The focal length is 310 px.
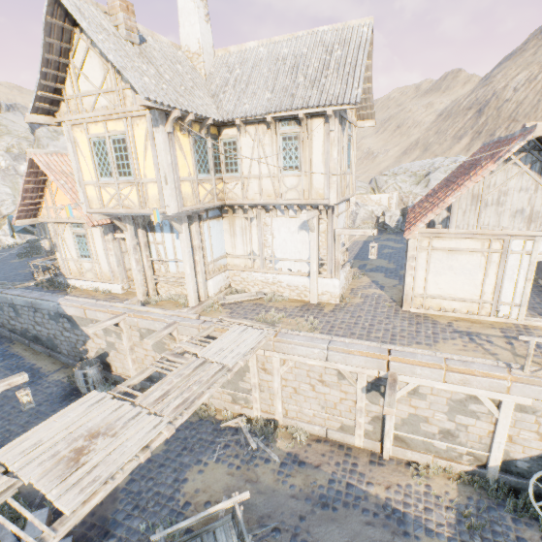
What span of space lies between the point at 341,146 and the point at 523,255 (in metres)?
6.90

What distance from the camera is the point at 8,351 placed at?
615 inches

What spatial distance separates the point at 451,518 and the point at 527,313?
7355 millimetres

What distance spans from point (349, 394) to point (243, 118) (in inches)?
389

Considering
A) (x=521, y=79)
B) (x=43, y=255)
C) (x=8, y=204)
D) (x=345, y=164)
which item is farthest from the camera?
(x=521, y=79)

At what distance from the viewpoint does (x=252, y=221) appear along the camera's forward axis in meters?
13.2

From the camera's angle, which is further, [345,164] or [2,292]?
[2,292]

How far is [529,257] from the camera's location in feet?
30.8

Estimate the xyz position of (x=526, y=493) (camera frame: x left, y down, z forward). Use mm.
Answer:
(-6683, 5813, 7662)

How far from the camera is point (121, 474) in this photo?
18.0ft

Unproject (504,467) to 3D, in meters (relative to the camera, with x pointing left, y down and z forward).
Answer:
(-6.39, 5.38, 8.04)

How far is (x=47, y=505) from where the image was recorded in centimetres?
852

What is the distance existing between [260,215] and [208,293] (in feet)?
12.8

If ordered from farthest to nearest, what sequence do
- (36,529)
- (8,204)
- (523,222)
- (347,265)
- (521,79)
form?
(521,79) > (8,204) > (347,265) > (523,222) > (36,529)

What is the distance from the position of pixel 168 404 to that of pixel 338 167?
9069 millimetres

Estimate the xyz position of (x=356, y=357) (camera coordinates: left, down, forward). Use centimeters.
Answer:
(-249, 250, 880)

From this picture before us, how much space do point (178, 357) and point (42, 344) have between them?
11.0 meters

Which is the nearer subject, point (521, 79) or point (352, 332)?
point (352, 332)

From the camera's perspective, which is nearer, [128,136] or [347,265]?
[128,136]

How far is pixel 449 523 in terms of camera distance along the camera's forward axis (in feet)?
24.1

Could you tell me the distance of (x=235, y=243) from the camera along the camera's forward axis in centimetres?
1388

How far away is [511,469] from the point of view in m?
7.98

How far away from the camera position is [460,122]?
64.8m
